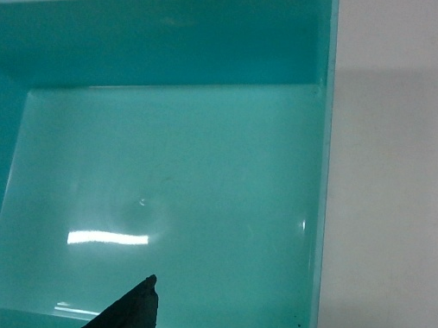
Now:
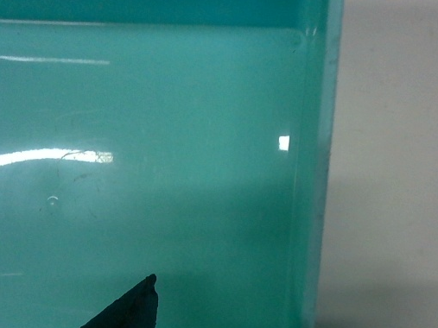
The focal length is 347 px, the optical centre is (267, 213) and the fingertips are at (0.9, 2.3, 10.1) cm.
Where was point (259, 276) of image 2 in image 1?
[288, 250]
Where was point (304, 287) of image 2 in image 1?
[314, 259]
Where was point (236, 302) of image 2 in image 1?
[271, 270]
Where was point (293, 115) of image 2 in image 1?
[310, 141]
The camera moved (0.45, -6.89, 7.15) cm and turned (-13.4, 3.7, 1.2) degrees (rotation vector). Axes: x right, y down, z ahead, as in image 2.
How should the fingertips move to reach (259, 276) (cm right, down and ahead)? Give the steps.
Match in image 1: (288, 250)
Lens distortion: small
Without the rotation = (288, 250) rotated by (13.4, -3.7, -1.2) degrees = (265, 168)
Parallax in y = 168 − 276 = -108 px
Pixels from centre = 168 − 213 = -45 px
Depth = (focal length × move down − pixels from centre × move ahead) / parallax = (347 × (-6.89) − (-45) × 7.15) / (-108) = (-2390.83 − (-321.75)) / (-108) = -2069.08 / (-108) = 19.2 cm
Right of the camera = (x − centre x) × depth / focal length = (259 − 267) × 19.2 / 347 = -0.4 cm
Down from the camera = (y − centre y) × depth / focal length = (276 − 213) × 19.2 / 347 = 3.5 cm
Offset = (right, down, depth) − fingertips = (-0.4, 3.5, 19.2) − (0.9, 2.3, 10.1) = (-1.3, 1.2, 9.1) cm
Would the fingertips close on that exact spot? no
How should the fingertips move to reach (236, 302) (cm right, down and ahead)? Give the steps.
Match in image 1: (271, 270)
Lens distortion: small
Without the rotation = (271, 270) rotated by (13.4, -3.7, -1.2) degrees = (249, 188)
Parallax in y = 188 − 302 = -114 px
Pixels from centre = 188 − 213 = -25 px
Depth = (focal length × move down − pixels from centre × move ahead) / parallax = (347 × (-6.89) − (-25) × 7.15) / (-114) = (-2390.83 − (-178.75)) / (-114) = -2212.08 / (-114) = 19.4 cm
Right of the camera = (x − centre x) × depth / focal length = (236 − 267) × 19.4 / 347 = -1.7 cm
Down from the camera = (y − centre y) × depth / focal length = (302 − 213) × 19.4 / 347 = 5.0 cm
Offset = (right, down, depth) − fingertips = (-1.7, 5.0, 19.4) − (0.9, 2.3, 10.1) = (-2.6, 2.7, 9.3) cm
Would the fingertips close on that exact spot? no
